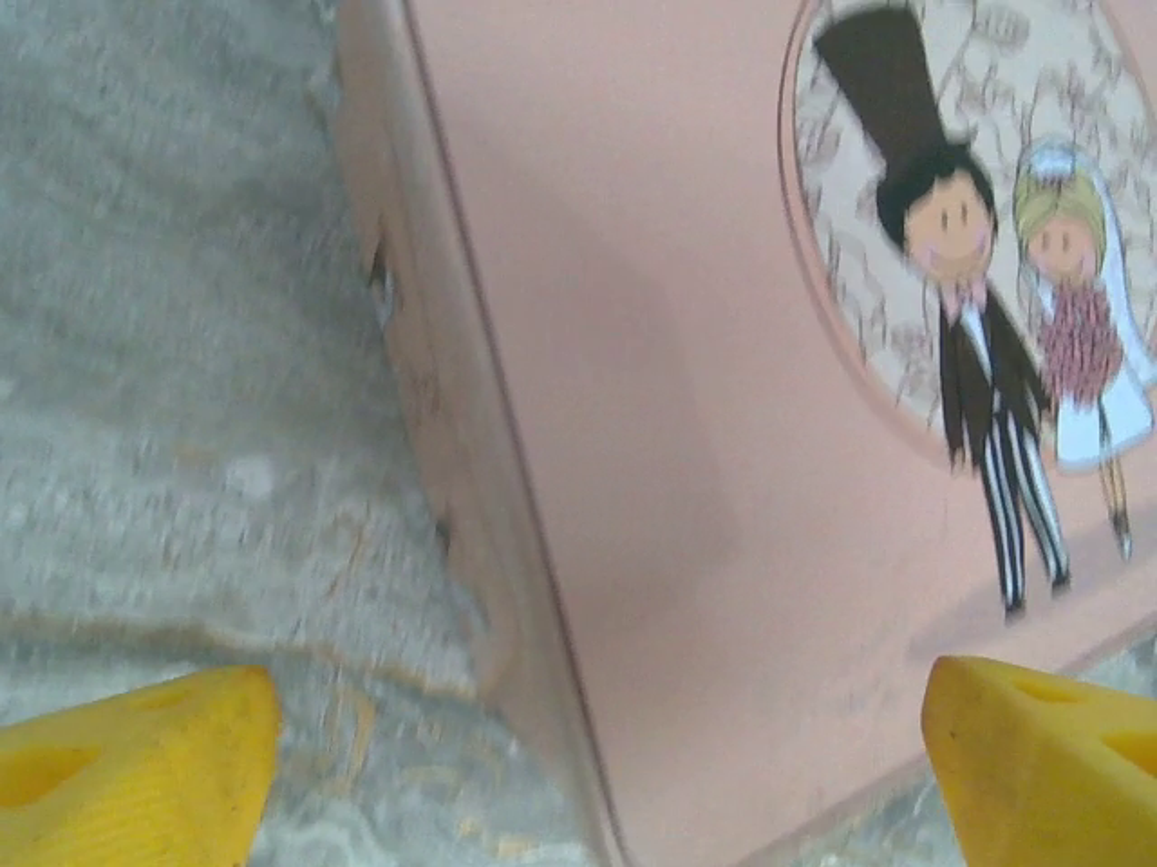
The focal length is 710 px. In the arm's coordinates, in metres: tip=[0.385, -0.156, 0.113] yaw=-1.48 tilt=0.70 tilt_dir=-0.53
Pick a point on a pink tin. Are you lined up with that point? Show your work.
Pink tin: pixel (687, 362)
Spot straight below the gripper: (549, 674)
Error right in the image ~ 0.022 m
Error up in the image ~ 0.048 m
Image right, in the arm's axes = (cos(yaw), sin(yaw)) = (cos(-1.48), sin(-1.48)) = (0.091, -0.996)
Image up, in the arm's axes = (-sin(yaw), cos(yaw)) = (0.996, 0.091)
Move = error right * image right + error up * image up = 0.022 * (0.091, -0.996) + 0.048 * (0.996, 0.091) = (0.050, -0.018) m
Target = tip + move = (0.385, -0.156) + (0.050, -0.018) = (0.435, -0.174) m
Distance to move = sqrt(0.050**2 + (-0.018)**2) = 0.053 m
Lined up (within 0.02 m)? 0.053 >= 0.02, so no
